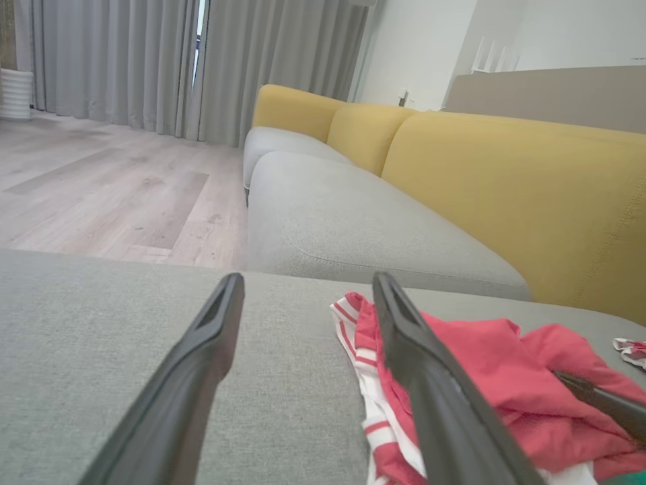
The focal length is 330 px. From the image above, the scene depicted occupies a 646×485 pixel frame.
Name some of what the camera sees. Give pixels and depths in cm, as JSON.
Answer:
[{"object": "pale wood-plank floor", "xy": [43, 182], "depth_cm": 139.4}, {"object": "grey fabric seat cushion", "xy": [346, 230], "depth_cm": 64.6}]

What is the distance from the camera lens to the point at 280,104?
2596mm

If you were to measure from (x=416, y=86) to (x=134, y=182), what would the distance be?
175.1 centimetres

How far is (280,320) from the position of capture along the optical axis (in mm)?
287

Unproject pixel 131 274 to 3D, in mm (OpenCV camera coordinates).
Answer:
(-191, 32, 316)

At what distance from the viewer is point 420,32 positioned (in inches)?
85.27

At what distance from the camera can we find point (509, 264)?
764 millimetres

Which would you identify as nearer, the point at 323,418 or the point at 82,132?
the point at 323,418

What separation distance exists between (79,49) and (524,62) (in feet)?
11.447

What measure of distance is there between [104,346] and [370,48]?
3405 mm

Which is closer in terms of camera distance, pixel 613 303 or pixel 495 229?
pixel 613 303

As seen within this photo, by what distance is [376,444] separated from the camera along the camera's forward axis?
182 mm

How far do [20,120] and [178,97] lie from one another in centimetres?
130.7

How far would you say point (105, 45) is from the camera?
9.436 ft

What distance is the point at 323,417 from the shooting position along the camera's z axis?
199 millimetres

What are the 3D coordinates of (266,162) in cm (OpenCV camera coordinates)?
(-22.0, -31.1, 128.8)

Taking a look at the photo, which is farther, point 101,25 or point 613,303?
point 101,25

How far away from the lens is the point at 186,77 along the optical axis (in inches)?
122.68
